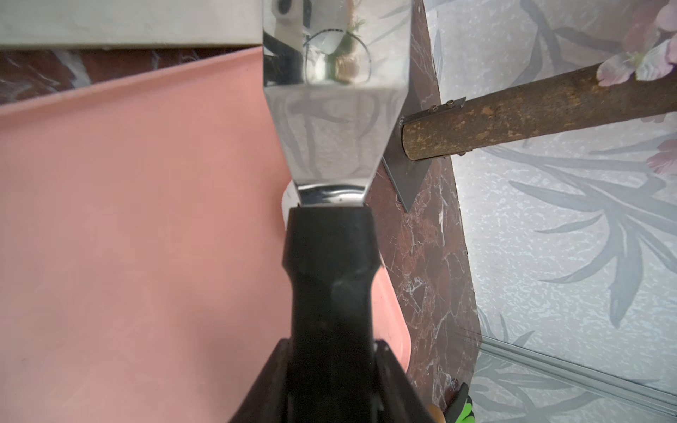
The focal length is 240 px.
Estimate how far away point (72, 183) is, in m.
0.112
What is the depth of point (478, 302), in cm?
66.2
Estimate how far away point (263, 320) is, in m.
0.182
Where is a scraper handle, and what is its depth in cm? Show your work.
Pixel: (330, 262)
Opposite edges: (292, 314), (371, 314)
Size in pixels = 371 − 292 = 79 px
Actual size ≈ 2.5 cm
Distance = focal length × actual size / size in pixels = 240 × 2.5 / 79 = 7.6 cm
